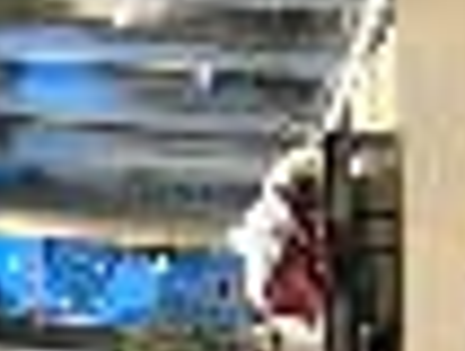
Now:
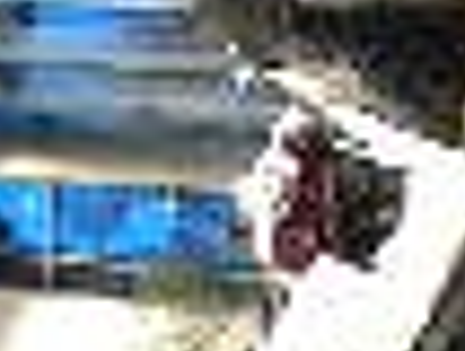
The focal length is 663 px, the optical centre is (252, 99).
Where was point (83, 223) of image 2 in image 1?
[72, 284]
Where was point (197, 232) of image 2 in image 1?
[187, 291]
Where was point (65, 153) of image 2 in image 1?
[55, 213]
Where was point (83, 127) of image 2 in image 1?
[74, 187]
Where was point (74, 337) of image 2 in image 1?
out of view
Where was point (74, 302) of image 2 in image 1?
out of view
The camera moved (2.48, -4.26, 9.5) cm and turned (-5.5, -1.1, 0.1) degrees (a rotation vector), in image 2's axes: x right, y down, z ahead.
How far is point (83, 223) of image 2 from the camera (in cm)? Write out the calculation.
Same point in image 1: (72, 284)
Lens distortion: too large to triangulate
Depth ≈ 691.0 cm
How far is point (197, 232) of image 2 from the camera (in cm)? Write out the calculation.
Same point in image 1: (187, 291)
Lens distortion: small
Corrected for the turn = (187, 291) rotated by (5.5, 1.1, -0.1) degrees = (201, 224)
Shift in y = 224 − 232 = -8 px, too small to triangulate
Depth ≈ 680.8 cm
